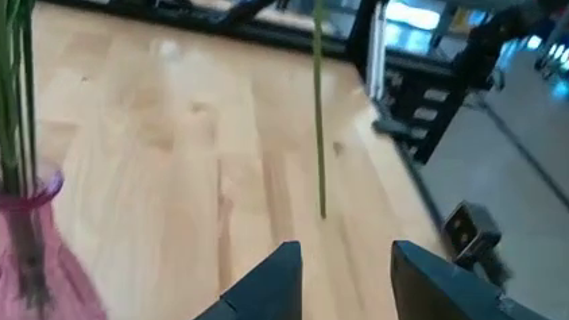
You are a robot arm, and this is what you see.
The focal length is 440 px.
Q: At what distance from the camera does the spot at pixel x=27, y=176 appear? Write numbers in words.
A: nineteen centimetres
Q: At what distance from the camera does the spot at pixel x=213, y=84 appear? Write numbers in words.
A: sixty centimetres
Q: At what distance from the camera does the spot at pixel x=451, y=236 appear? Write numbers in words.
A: forty-four centimetres
